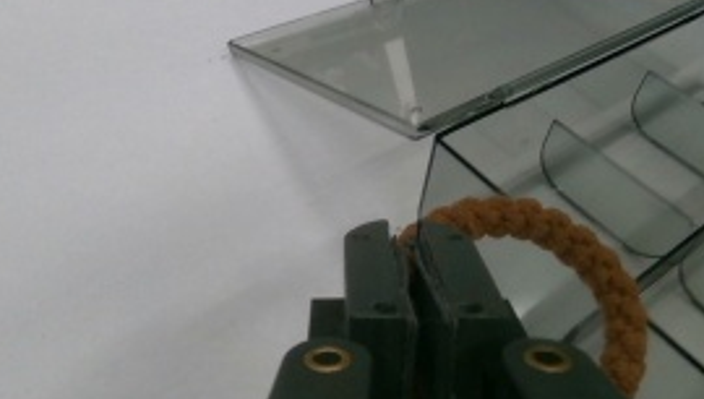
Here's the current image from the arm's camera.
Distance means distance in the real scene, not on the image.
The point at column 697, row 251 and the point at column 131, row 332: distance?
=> Looks like 19 centimeters.
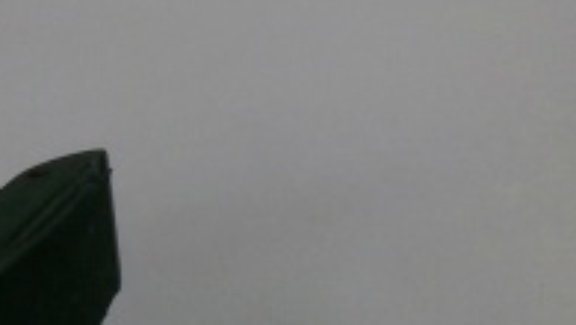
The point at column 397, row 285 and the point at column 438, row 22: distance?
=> Looks like 14 centimeters.
